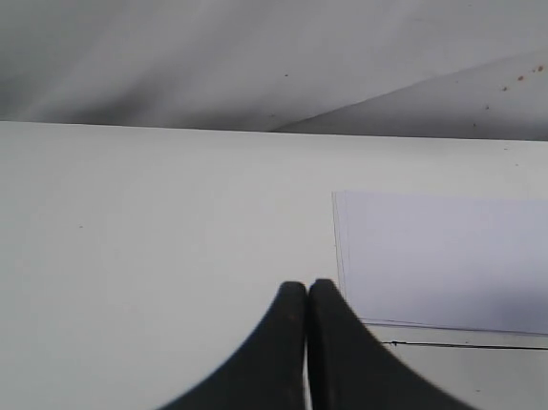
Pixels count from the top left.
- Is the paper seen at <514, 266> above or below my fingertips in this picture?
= above
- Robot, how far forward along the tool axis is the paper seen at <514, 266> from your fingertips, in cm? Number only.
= 30.3
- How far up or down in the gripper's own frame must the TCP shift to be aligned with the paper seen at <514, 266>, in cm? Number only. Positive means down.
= 13.9
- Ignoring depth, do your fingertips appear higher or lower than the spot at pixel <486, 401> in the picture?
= higher
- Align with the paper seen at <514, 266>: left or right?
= right
